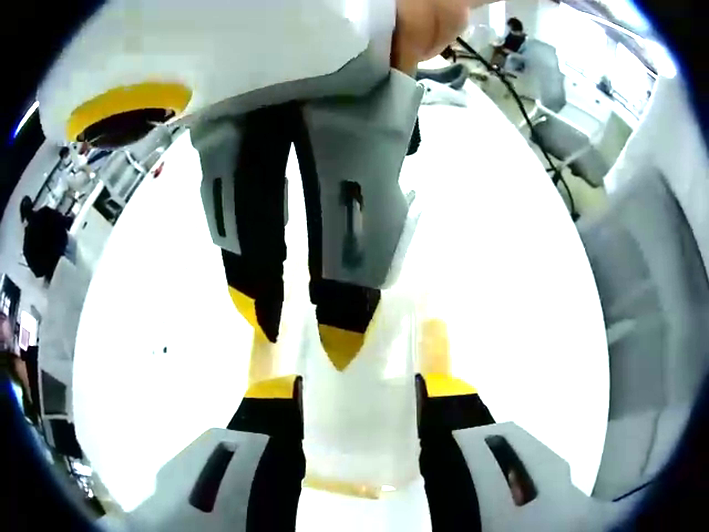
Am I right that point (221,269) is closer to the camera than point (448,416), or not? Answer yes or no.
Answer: no
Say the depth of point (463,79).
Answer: 16.5in
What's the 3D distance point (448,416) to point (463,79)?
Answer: 26.9in
